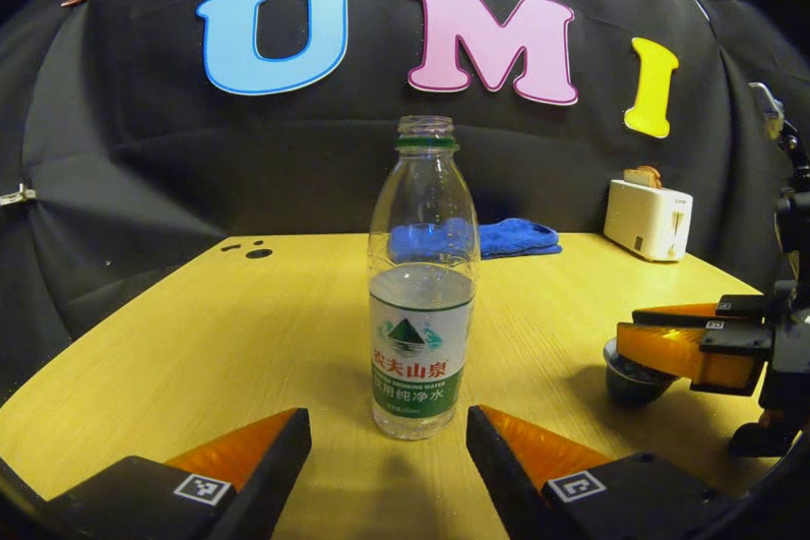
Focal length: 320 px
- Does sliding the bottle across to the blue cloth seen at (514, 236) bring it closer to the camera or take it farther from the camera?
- Farther
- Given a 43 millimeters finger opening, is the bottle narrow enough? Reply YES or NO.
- NO
